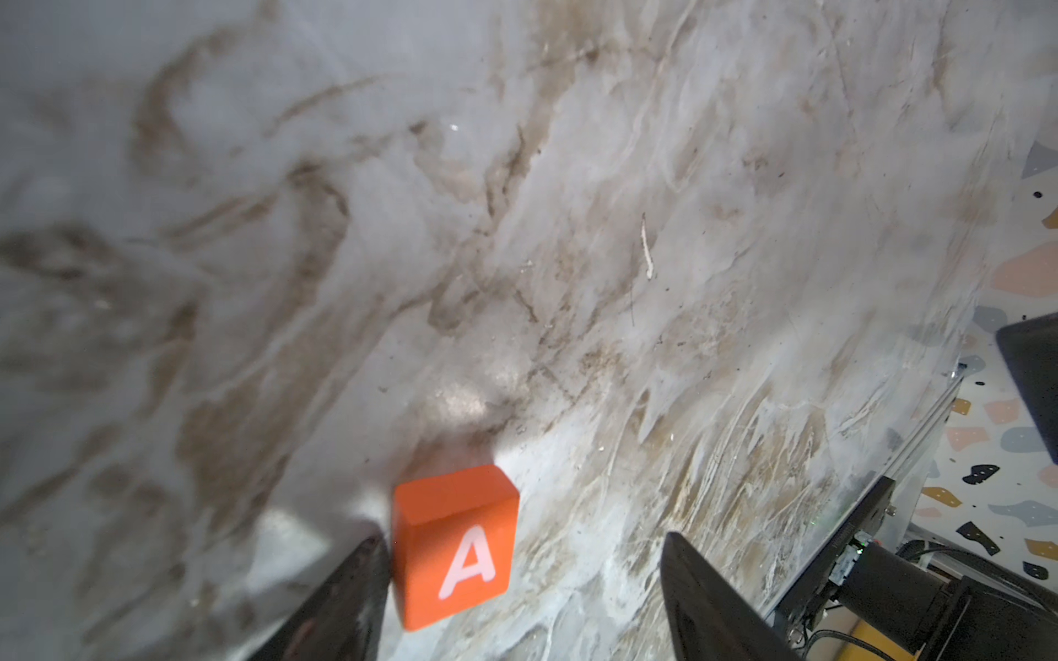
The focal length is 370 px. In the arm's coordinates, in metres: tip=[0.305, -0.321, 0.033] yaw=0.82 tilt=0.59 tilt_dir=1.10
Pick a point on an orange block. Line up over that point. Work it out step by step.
Orange block: pixel (453, 513)
Spot straight below the gripper: (513, 538)
Offset right in the picture ≈ -0.015 m
Offset up in the picture ≈ 0.015 m
Picture right, in the arm's axes = (cos(yaw), sin(yaw)) = (cos(0.82), sin(0.82)) = (0.682, 0.731)
Picture up, in the arm's axes = (-sin(yaw), cos(yaw)) = (-0.731, 0.682)
Move = offset right × picture right + offset up × picture up = -0.015 × (0.682, 0.731) + 0.015 × (-0.731, 0.682) = (-0.021, -0.001) m
New position = tip + move = (0.305, -0.321) + (-0.021, -0.001) = (0.284, -0.322) m
Length of the move = √((-0.021)² + (-0.001)²) = 0.021 m
Lined up to begin with (within 0.02 m)? 0.021 ≥ 0.02, so no
